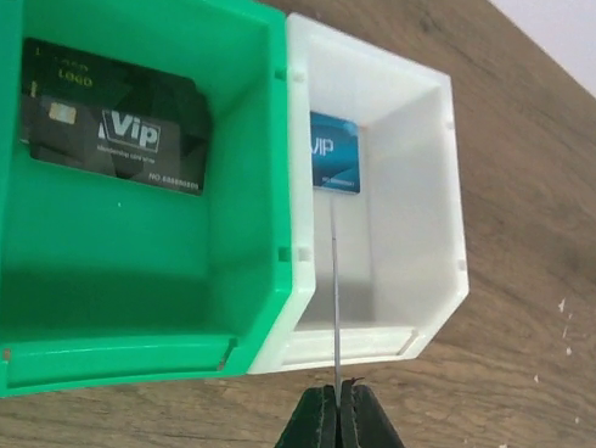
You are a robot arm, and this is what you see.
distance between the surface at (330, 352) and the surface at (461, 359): 16 centimeters
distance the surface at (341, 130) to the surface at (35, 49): 19 centimeters
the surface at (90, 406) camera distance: 24 centimeters
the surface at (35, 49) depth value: 25 centimeters
